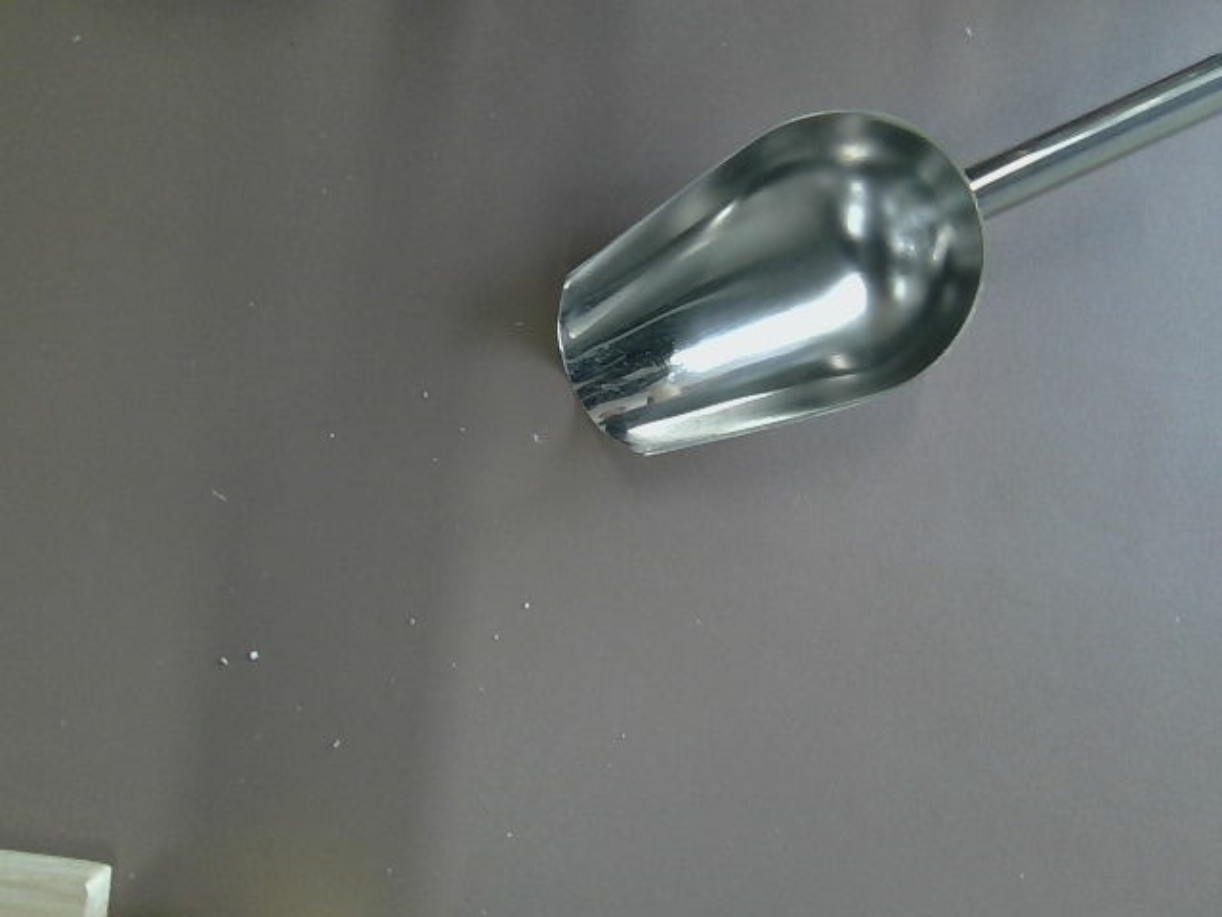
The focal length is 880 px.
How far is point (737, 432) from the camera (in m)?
0.325
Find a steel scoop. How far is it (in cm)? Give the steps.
Pixel: (774, 277)
Edge pixels: (823, 112), (964, 324)
Apparent size = √((964 − 823)² + (324 − 112)²) = 255 px
Real size ≈ 8.7 cm
Depth = focal length × real size ÷ apparent size = 880 × 8.7 ÷ 255 = 30.0 cm
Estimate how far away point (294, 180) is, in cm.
33.0
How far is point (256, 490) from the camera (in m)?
0.332
